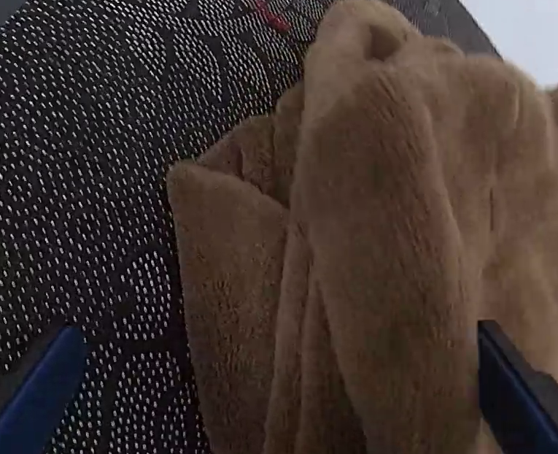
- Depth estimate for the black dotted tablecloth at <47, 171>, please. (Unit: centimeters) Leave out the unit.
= 12.0
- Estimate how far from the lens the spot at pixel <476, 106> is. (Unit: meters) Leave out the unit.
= 0.131
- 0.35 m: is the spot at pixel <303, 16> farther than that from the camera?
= nope
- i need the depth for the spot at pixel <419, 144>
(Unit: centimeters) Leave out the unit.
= 10.1
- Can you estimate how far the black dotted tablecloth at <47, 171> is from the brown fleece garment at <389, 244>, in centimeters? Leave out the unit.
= 9.8
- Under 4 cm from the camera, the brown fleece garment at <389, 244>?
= nope
